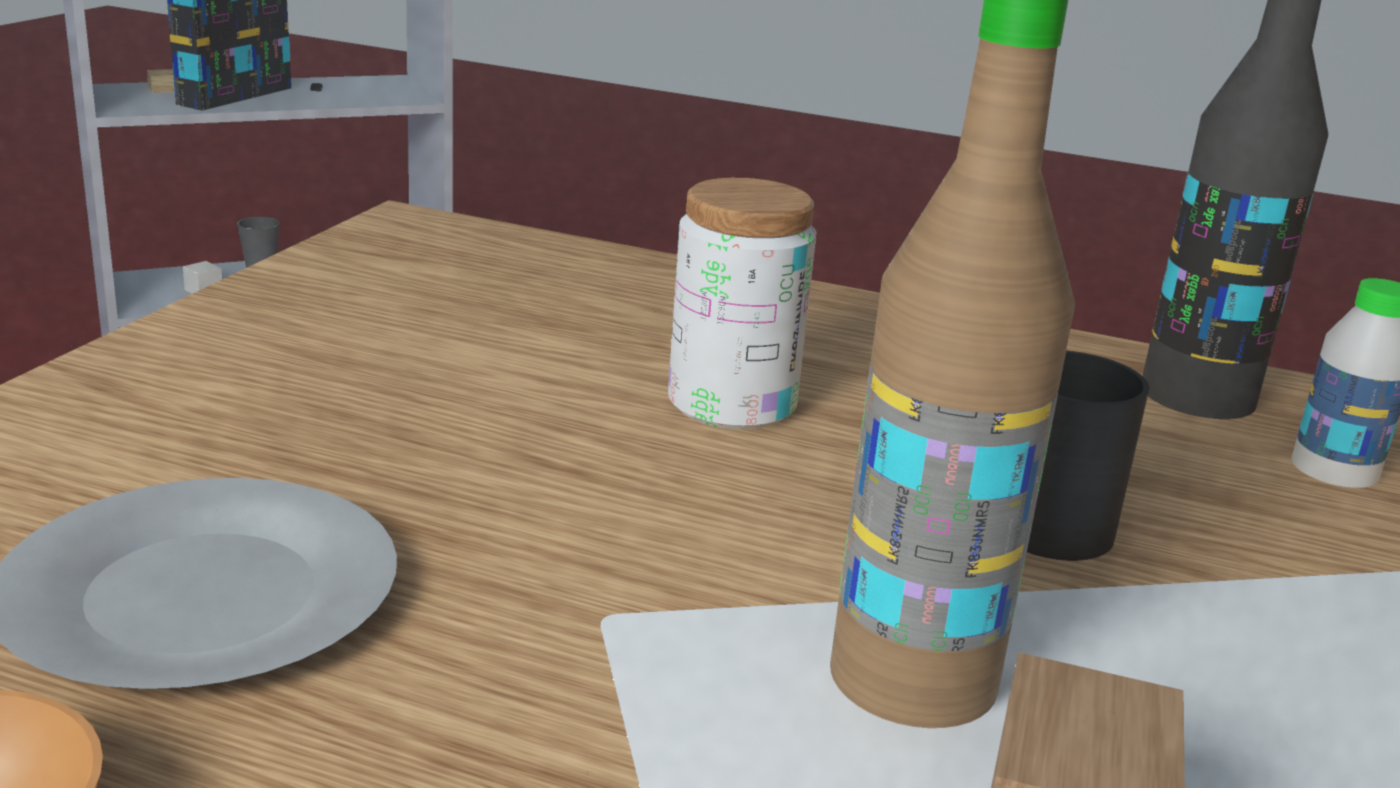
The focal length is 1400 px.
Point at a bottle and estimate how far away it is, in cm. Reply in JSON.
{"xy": [1354, 392], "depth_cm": 81.7}
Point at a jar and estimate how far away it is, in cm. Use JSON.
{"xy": [741, 302], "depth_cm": 80.8}
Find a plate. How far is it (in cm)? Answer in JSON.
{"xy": [192, 582], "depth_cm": 65.1}
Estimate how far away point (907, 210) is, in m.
4.145
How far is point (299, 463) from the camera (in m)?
0.771
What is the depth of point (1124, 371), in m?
0.744
